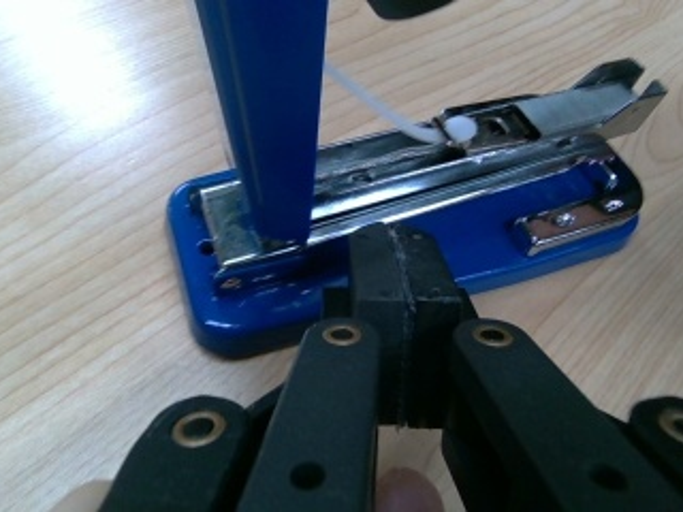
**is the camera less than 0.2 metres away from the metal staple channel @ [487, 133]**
yes

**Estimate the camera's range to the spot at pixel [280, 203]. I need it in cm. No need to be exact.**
9 centimetres

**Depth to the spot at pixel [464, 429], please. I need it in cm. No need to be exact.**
6 centimetres

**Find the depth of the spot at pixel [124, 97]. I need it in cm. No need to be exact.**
15 centimetres

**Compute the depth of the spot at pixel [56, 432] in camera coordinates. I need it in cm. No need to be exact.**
10 centimetres

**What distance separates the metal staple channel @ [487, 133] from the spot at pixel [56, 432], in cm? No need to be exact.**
12 centimetres

